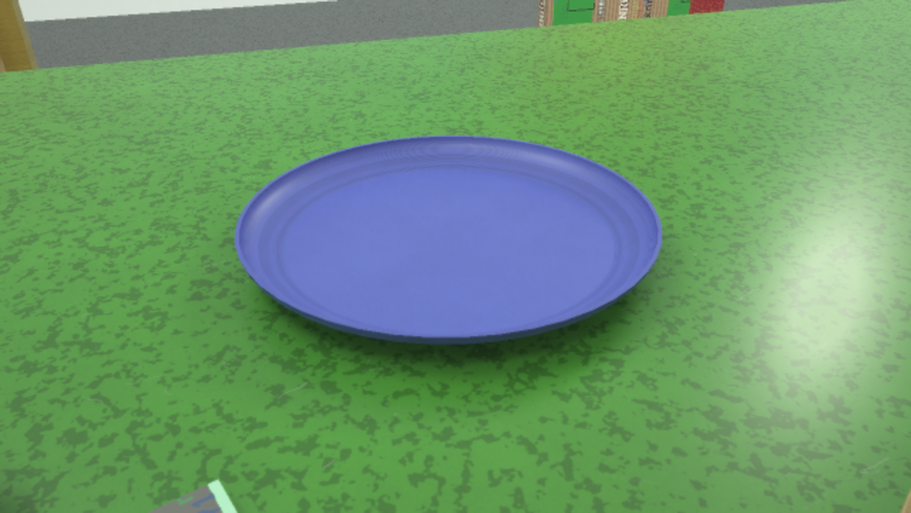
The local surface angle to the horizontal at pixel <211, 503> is 0°.
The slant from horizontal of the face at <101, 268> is 0°.
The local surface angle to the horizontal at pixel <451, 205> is 0°.
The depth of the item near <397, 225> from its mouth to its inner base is 1 cm.
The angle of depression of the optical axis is 31°.
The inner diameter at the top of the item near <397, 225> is 16 cm.
